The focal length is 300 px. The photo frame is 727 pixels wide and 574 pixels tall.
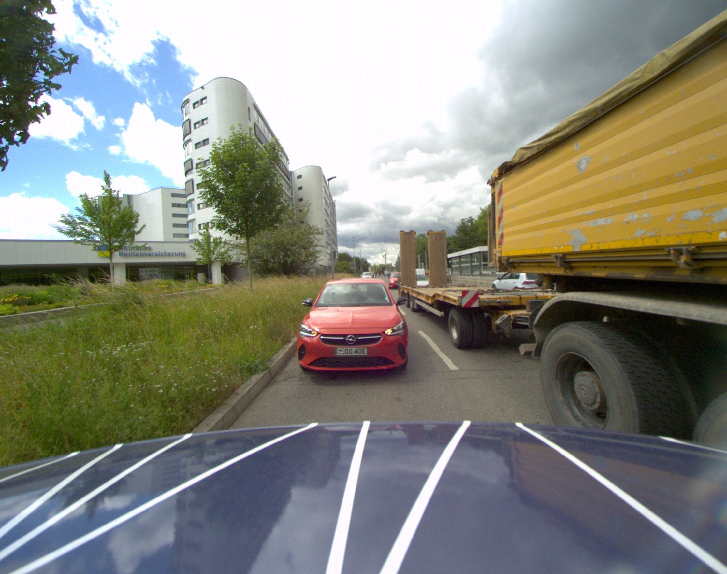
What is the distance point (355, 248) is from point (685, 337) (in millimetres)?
55306

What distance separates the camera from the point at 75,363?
4547 mm

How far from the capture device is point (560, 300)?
2852mm

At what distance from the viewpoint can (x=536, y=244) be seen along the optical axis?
2627mm

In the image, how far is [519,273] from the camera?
3075 mm

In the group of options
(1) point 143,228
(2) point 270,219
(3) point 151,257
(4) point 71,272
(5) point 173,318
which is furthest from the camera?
(4) point 71,272

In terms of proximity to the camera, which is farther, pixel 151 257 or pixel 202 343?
pixel 151 257

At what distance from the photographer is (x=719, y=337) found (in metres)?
1.55

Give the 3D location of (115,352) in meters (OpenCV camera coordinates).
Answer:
(-4.15, 1.09, 5.09)

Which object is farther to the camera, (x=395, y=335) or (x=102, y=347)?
(x=102, y=347)

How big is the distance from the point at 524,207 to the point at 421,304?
722cm

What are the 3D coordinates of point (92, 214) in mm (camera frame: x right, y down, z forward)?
(-14059, -3792, 15447)

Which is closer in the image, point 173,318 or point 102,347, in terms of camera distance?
point 102,347

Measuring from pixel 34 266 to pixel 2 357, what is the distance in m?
39.8

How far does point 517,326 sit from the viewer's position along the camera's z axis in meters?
4.71

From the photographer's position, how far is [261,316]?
732 centimetres

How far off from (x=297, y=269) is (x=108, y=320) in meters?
15.0

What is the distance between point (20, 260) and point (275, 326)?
38.8 metres

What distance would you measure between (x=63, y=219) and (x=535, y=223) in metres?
20.5

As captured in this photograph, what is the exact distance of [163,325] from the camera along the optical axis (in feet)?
19.7

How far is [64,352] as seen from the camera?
473cm

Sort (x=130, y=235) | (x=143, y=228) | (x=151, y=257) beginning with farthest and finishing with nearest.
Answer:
1. (x=151, y=257)
2. (x=143, y=228)
3. (x=130, y=235)

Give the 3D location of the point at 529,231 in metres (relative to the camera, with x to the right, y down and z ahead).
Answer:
(1.58, -0.52, 2.76)
